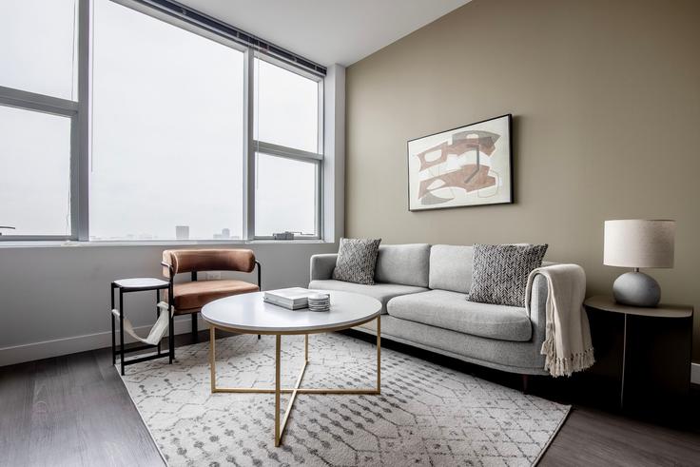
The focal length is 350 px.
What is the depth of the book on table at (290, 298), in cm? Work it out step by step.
Edges: (263, 292), (316, 292)
Actual size ~ 29.4 cm
Apparent size = 316 - 263 = 53 px
Depth = focal length * actual size / apparent size = 350 * 29.4 / 53 = 194.2 cm
